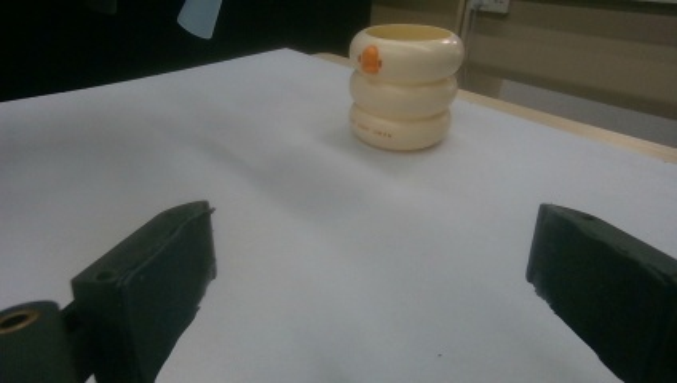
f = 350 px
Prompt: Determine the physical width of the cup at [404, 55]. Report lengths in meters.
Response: ~0.097 meters

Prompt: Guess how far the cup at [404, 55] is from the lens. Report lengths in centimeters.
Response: ~27.8 centimeters

